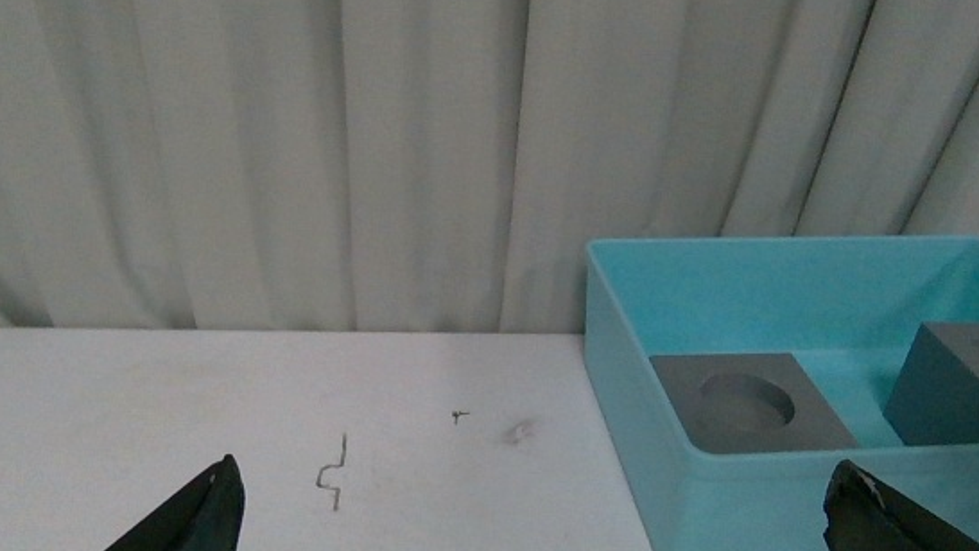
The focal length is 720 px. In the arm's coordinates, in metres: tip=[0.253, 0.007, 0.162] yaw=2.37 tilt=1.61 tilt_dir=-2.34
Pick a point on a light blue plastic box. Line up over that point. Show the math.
Light blue plastic box: at (725, 533)
Spot straight below the gripper: below the image
Gap right in the image ≈ 0.137 m
Gap up in the image ≈ 0.192 m
Image right, in the arm's axes = (cos(yaw), sin(yaw)) = (cos(2.37), sin(2.37)) = (-0.717, 0.697)
Image up, in the arm's axes = (-sin(yaw), cos(yaw)) = (-0.697, -0.717)
Move = gap right * image right + gap up * image up = 0.137 * (-0.717, 0.697) + 0.192 * (-0.697, -0.717) = (-0.232, -0.042) m
Goal = tip + move = (0.253, 0.007) + (-0.232, -0.042) = (0.021, -0.035) m
Distance to move = sqrt((-0.232)^2 + (-0.042)^2) = 0.236 m
Lined up already (within 0.02 m)? 0.236 >= 0.02, so no
